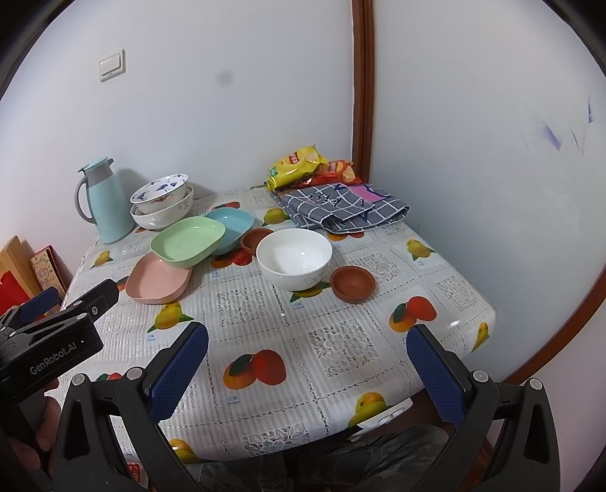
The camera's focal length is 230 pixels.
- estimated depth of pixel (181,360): 7.8 cm.
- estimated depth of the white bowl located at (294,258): 41.5 cm.
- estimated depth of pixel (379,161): 74.7 cm.
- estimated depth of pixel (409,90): 49.3 cm.
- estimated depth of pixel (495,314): 32.8 cm.
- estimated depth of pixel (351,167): 64.3 cm.
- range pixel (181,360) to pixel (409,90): 74.8 cm.
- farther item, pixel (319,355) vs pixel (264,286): Pixel (264,286).
